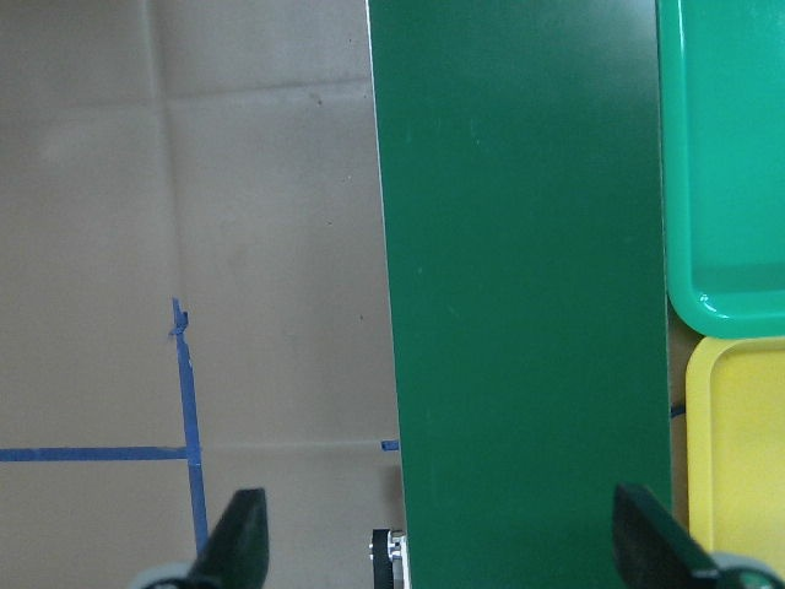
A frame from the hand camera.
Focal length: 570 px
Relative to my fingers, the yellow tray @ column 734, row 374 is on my right.
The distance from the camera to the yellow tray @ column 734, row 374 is 0.37 m.
